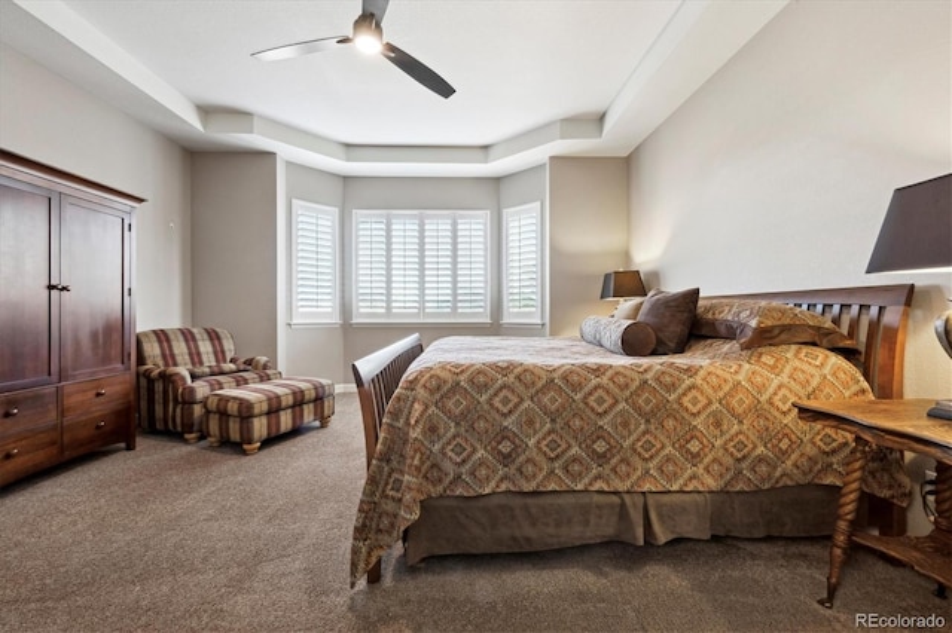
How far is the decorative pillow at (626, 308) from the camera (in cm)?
289.6
